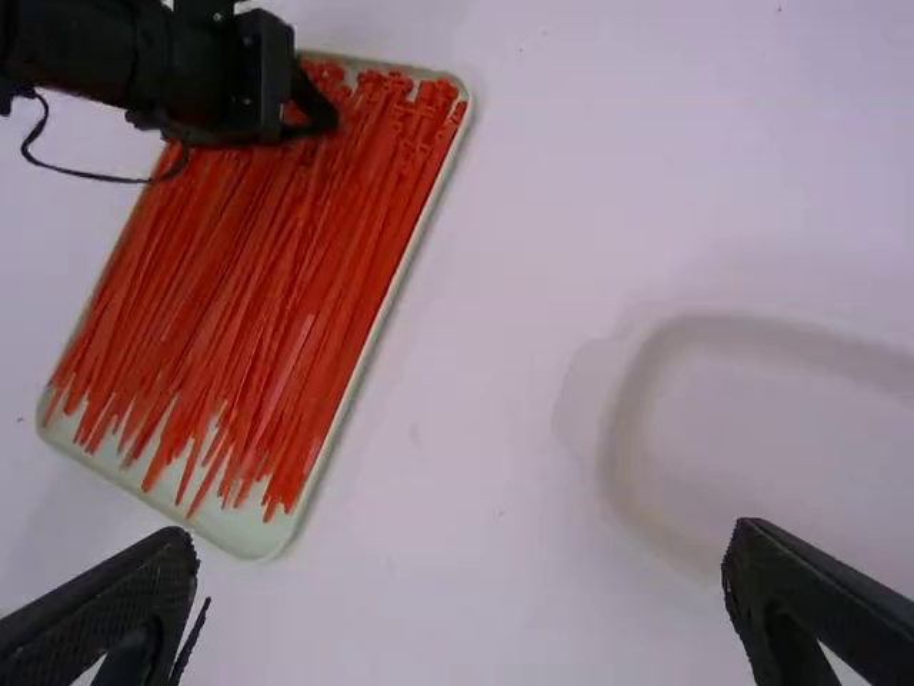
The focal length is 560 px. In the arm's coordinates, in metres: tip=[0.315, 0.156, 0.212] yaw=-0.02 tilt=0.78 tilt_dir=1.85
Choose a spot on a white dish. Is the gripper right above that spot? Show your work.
White dish: at (757, 430)
Spot straight below the gripper: (587, 524)
Gap right in the image ≈ 0.096 m
Gap up in the image ≈ 0.049 m
Image right, in the arm's axes = (cos(yaw), sin(yaw)) = (cos(-0.02), sin(-0.02)) = (1.000, -0.020)
Image up, in the arm's axes = (-sin(yaw), cos(yaw)) = (0.020, 1.000)
Move = gap right × image right + gap up × image up = 0.096 × (1.000, -0.020) + 0.049 × (0.020, 1.000) = (0.097, 0.047) m
New position = tip + move = (0.315, 0.156) + (0.097, 0.047) = (0.412, 0.203) m
Distance to move = √(0.097² + 0.047²) = 0.108 m
Lined up (within 0.02 m)? 0.108 ≥ 0.02, so no
